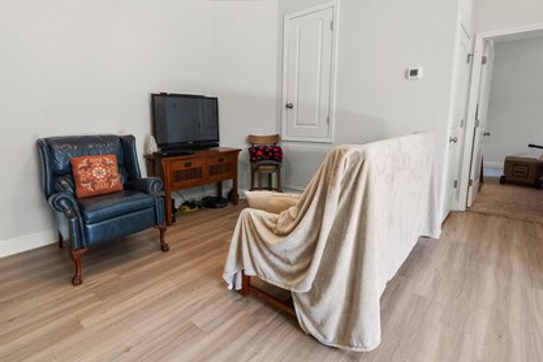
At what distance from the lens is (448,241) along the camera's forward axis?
2903mm

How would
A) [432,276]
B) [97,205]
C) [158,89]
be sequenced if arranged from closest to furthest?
1. [97,205]
2. [432,276]
3. [158,89]

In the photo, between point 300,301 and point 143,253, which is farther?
point 143,253

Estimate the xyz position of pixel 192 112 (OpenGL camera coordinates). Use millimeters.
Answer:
(-997, 846, -3226)

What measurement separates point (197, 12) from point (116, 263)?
10.0ft

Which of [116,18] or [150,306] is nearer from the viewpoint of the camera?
[150,306]

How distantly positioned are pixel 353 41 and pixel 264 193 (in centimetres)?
228

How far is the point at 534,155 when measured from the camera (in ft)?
19.8

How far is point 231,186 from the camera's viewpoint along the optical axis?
402 cm

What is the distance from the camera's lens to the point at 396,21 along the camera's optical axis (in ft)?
9.27

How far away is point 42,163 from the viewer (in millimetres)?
2022

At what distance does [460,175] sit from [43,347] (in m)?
4.13

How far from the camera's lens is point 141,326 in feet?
5.14

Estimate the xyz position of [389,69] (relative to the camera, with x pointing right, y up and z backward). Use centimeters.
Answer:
(115, 115, -294)

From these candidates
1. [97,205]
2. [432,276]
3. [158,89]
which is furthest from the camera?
[158,89]

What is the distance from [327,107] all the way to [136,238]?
2561 millimetres

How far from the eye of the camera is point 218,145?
364 cm

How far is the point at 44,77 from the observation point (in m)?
2.12

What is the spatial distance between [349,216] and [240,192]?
2.83m

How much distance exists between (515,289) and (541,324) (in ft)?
1.18

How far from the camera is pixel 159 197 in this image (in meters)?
2.27

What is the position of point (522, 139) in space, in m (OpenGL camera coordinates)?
(4.86, 0.90, -6.33)

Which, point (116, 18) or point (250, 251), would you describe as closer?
point (250, 251)
